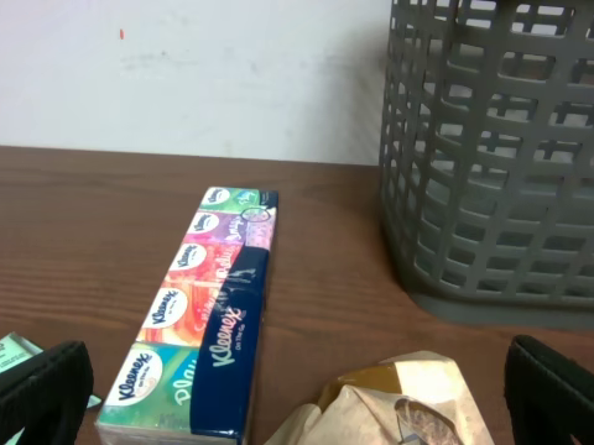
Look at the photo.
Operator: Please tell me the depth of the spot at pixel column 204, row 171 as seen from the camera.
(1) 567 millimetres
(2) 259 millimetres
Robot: (1) 567 millimetres
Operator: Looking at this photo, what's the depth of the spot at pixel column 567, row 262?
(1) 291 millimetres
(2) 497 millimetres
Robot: (1) 291 millimetres
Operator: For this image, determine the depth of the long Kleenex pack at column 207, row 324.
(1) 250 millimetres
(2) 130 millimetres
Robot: (1) 250 millimetres
